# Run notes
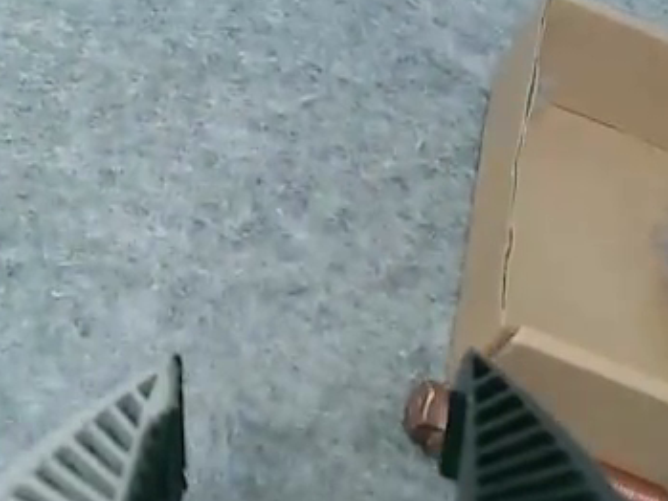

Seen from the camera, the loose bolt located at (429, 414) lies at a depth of 0.216 m.
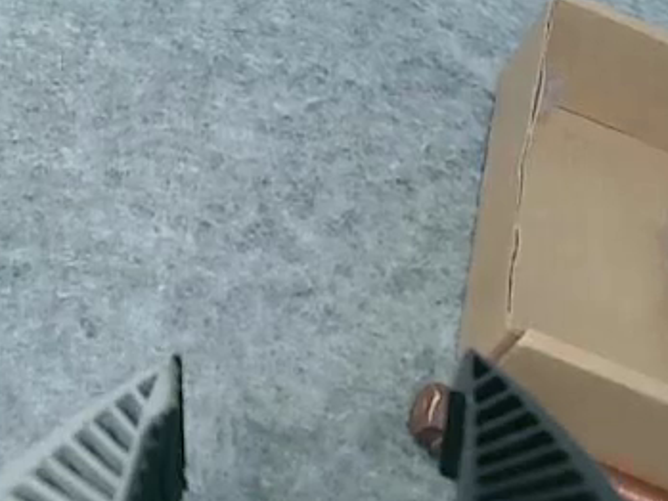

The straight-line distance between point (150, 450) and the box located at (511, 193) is 0.171 m.
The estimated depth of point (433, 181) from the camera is 0.291 m.
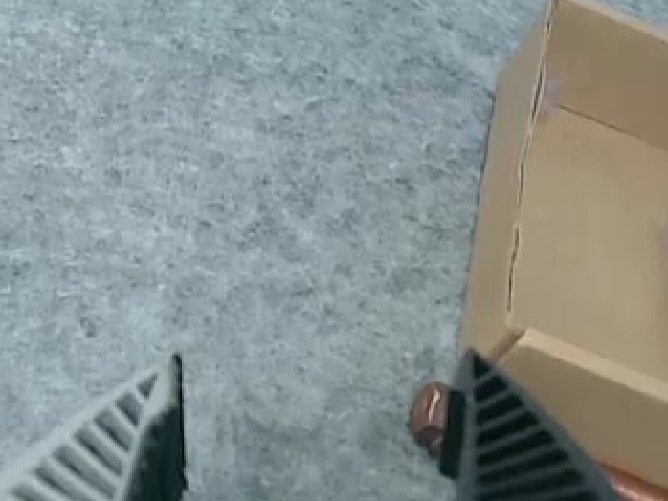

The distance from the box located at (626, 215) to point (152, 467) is 0.240 m.
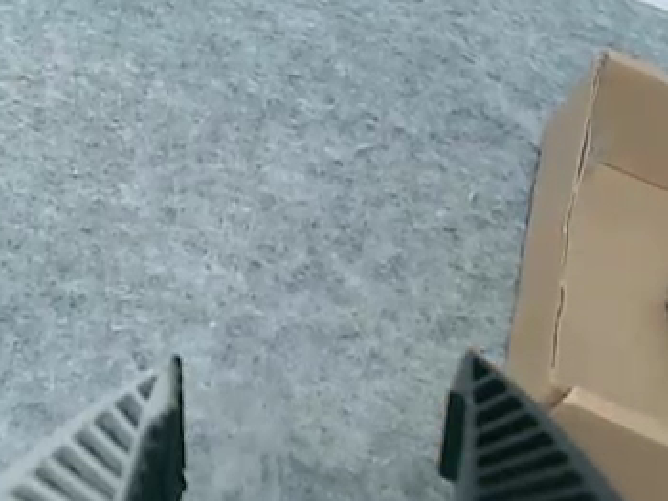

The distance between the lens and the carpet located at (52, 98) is 0.273 m.
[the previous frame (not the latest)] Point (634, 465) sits 0.226 m from the camera.
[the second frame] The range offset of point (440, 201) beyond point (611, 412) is 0.075 m.
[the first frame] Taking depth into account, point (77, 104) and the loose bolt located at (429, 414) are 0.143 m apart.
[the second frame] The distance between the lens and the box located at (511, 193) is 0.253 m.
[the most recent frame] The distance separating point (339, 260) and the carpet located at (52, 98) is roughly 0.106 m.
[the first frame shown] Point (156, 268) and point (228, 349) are 0.031 m apart.
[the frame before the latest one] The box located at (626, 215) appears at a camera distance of 0.306 m.
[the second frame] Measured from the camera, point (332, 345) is 0.234 m away.
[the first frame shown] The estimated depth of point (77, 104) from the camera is 0.264 m.
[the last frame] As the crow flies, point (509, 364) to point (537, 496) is 0.163 m.
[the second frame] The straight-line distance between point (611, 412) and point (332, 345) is 0.072 m.
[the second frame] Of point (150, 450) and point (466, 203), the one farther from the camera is point (466, 203).
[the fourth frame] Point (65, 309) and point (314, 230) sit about 0.083 m from each other.
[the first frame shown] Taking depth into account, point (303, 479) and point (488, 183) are 0.115 m apart.
